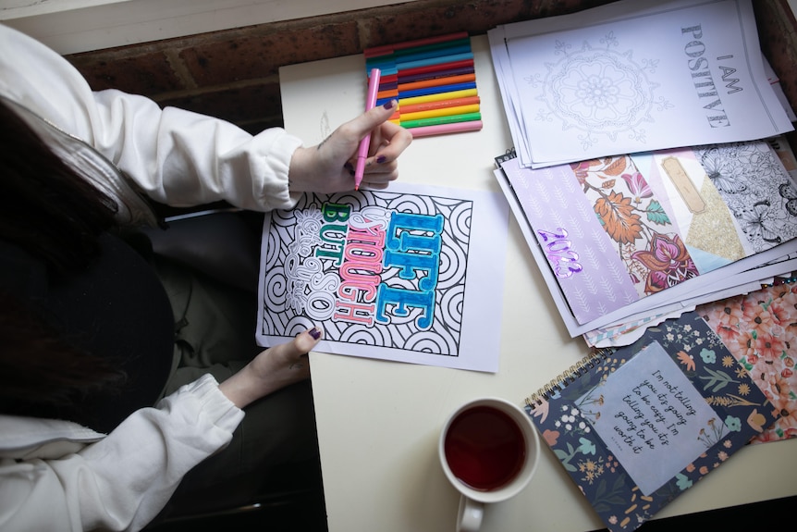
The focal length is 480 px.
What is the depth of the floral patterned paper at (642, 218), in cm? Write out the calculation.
Opposite edges: (601, 158), (671, 287)
Actual size ≈ 20.3 cm
Size in pixels = √((671 - 601)² + (287 - 158)²) = 147 px
Depth = focal length · actual size / size in pixels = 480 · 20.3 / 147 = 66.3 cm
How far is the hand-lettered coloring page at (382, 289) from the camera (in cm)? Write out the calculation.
Opposite edges: (258, 273), (505, 273)
Actual size ≈ 34.0 cm
Size in pixels = 505 - 258 = 247 px
Depth = focal length · actual size / size in pixels = 480 · 34.0 / 247 = 66.1 cm
